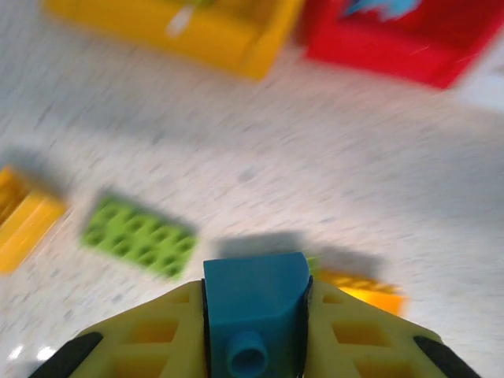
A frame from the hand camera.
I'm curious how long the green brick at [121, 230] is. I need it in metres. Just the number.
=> 0.063
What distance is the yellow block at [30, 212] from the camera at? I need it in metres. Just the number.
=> 0.148
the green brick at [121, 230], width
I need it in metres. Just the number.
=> 0.031
